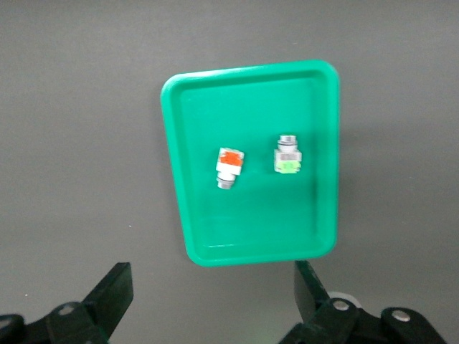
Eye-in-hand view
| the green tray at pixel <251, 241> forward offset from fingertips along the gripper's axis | 34.5 cm. |
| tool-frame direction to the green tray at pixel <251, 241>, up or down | Down. |
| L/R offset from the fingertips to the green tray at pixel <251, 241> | Right by 4.6 cm. |
